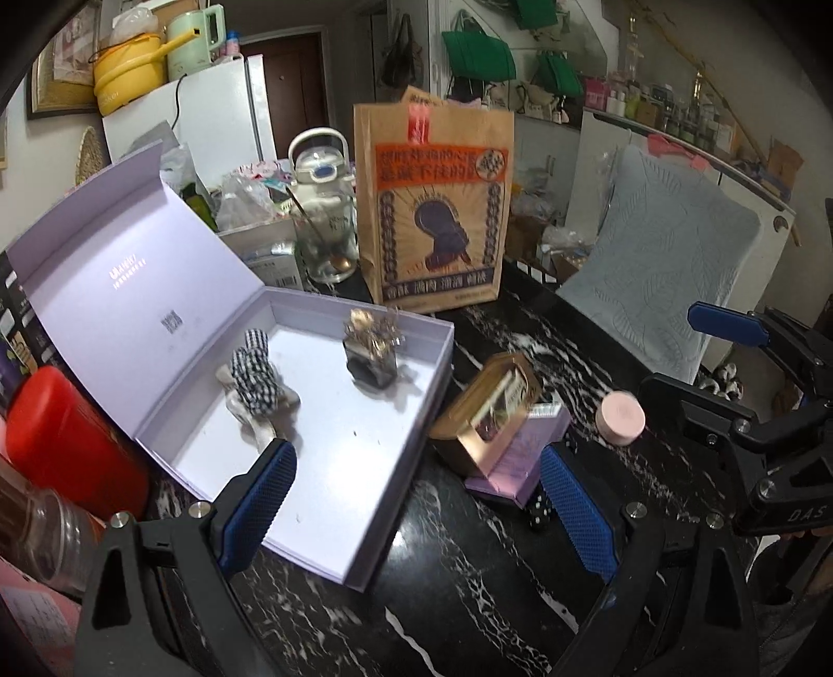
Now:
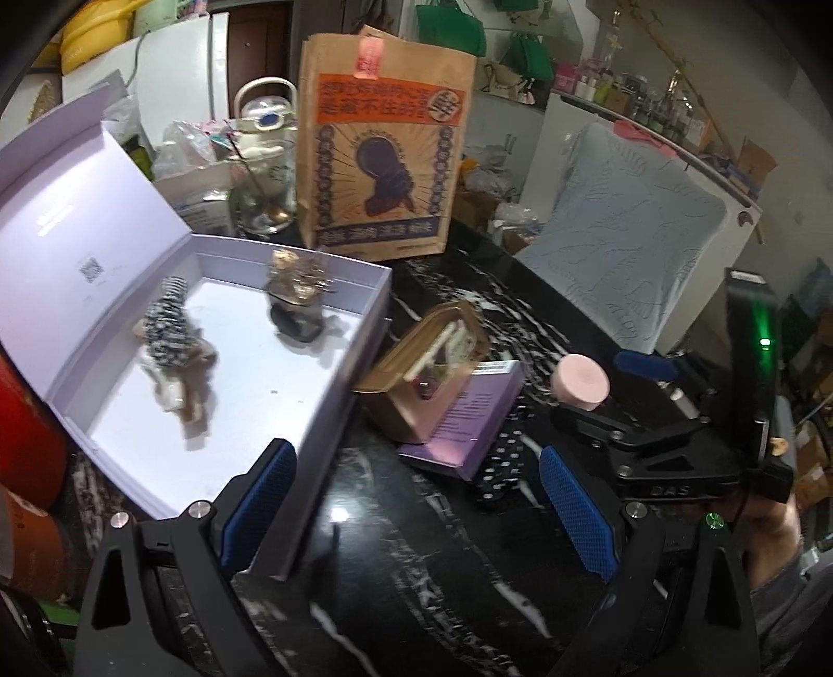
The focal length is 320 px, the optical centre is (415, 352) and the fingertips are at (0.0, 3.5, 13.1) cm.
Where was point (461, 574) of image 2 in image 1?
[511, 586]
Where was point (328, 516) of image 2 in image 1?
[403, 538]
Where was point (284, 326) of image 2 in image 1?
[360, 375]
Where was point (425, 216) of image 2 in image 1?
[480, 267]
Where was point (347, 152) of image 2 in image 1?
[407, 214]
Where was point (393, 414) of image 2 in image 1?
[461, 453]
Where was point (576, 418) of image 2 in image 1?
[611, 454]
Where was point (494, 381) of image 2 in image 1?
[545, 423]
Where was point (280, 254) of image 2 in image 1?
[357, 316]
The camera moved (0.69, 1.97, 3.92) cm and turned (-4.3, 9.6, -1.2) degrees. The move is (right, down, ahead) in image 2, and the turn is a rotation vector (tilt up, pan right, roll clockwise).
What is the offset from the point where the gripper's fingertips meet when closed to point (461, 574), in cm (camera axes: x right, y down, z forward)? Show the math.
In image 1: (511, 586)
Lens distortion: too large to triangulate
Depth ≈ 15.8 cm
Right of the camera ≈ 2.8 cm
Down from the camera ≈ 13.4 cm
From the fingertips = (right, down, depth) - fingertips = (2.8, 13.4, 15.8) - (0.0, 3.5, 13.1) = (2.8, 9.9, 2.7) cm
Between the fingers? no
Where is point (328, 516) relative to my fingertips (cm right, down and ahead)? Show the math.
In image 1: (403, 538)
Lens distortion: too large to triangulate
Depth ≈ 17.4 cm
Right of the camera ≈ -5.4 cm
Down from the camera ≈ 10.1 cm
From the fingertips = (right, down, depth) - fingertips = (-5.4, 10.1, 17.4) - (0.0, 3.5, 13.1) = (-5.4, 6.6, 4.3) cm
Between the fingers? no
